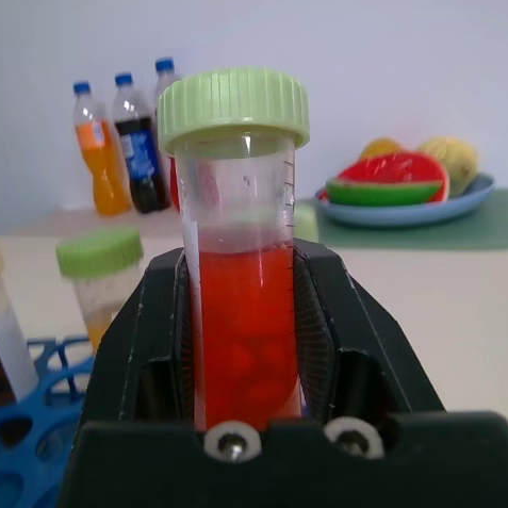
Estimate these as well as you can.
For this image, determine the depth of the green cap at pixel (112,249). 16.6 centimetres
What's the overall length of the green cap at pixel (112,249)? 3.4 centimetres
